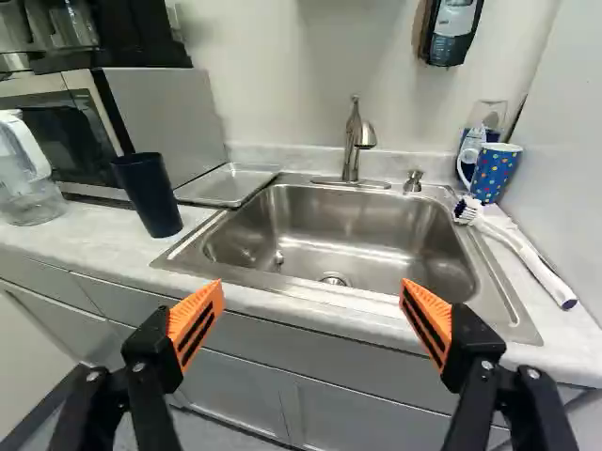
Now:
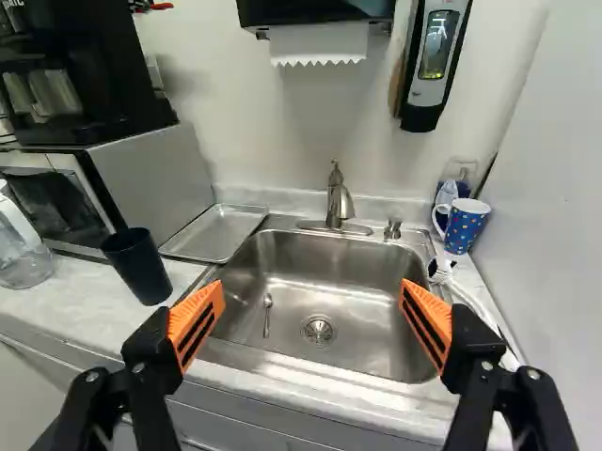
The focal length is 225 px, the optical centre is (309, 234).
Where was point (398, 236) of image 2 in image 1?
[418, 189]
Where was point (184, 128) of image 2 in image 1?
[199, 71]
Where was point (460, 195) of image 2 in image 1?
[488, 139]
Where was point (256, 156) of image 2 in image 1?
[270, 110]
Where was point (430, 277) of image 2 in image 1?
[457, 217]
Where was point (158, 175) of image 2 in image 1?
[171, 115]
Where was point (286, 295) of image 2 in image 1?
[298, 253]
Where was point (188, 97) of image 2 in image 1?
[204, 46]
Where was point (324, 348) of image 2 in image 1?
hidden
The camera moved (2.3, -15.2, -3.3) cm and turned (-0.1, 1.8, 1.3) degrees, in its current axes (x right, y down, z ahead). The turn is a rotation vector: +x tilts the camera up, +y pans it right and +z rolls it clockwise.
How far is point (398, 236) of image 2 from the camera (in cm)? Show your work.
Match in image 1: (418, 189)
Lens distortion: small
Without the rotation = (418, 189) rotated by (0.1, -1.8, -1.3) degrees = (408, 187)
Disparity in y = 187 - 236 = -49 px
Pixels from centre = 187 - 234 = -47 px
Depth = (focal length * move down - pixels from centre * move ahead) / disparity = (225 * (-15.2) - (-47) * (-3.3)) / (-49) = (-3420 - 155.1) / (-49) = -3575.1 / (-49) = 73.0 cm
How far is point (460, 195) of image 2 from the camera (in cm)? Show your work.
Match in image 1: (488, 139)
Lens distortion: small
Without the rotation = (488, 139) rotated by (0.1, -1.8, -1.3) degrees = (475, 137)
Disparity in y = 137 - 195 = -58 px
Pixels from centre = 137 - 234 = -97 px
Depth = (focal length * move down - pixels from centre * move ahead) / disparity = (225 * (-15.2) - (-97) * (-3.3)) / (-58) = (-3420 - 320.1) / (-58) = -3740.1 / (-58) = 64.5 cm
